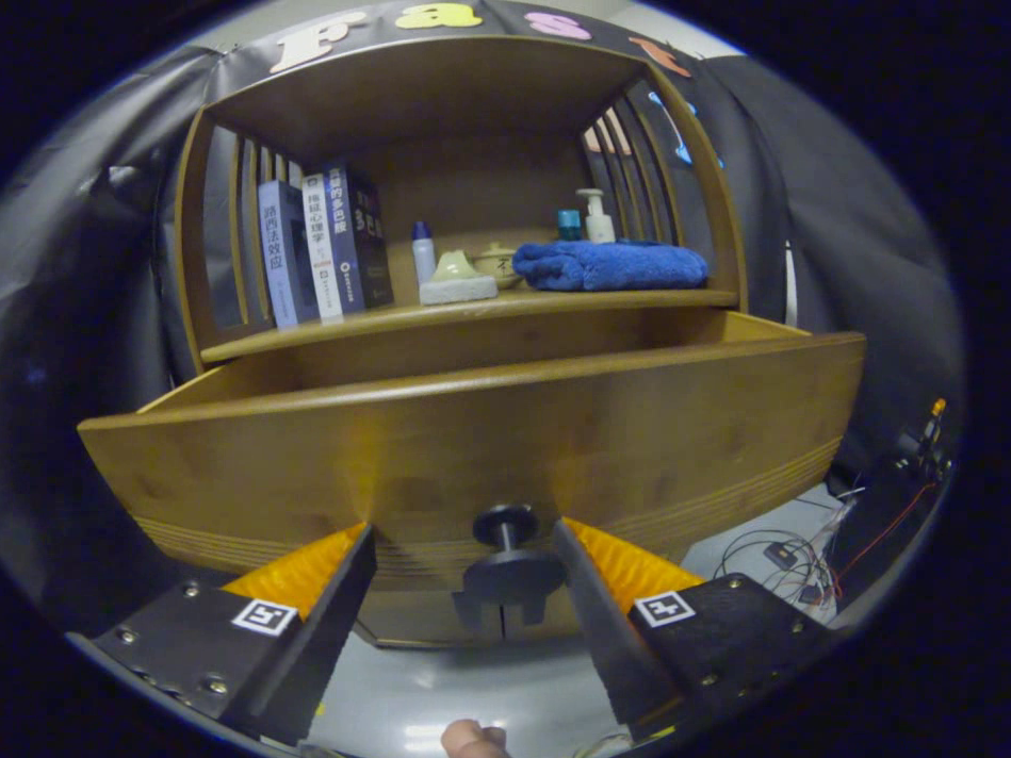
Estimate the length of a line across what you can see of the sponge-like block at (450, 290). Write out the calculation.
Actual size ~ 7.1 cm
Opposite edges: (420, 294), (497, 285)
Size in the image = sqrt((497 - 420)**2 + (294 - 285)**2) = 78 px
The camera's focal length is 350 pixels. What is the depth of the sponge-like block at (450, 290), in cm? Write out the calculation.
Distance from the camera = focal length * actual size / size in the image = 350 * 7.1 / 78 = 31.9 cm
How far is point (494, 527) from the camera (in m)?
0.139
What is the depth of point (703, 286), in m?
0.294
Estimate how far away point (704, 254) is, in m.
0.277
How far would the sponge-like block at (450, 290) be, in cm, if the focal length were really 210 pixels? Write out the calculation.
Distance from the camera = focal length * actual size / size in the image = 210 * 7.1 / 78 = 19.1 cm
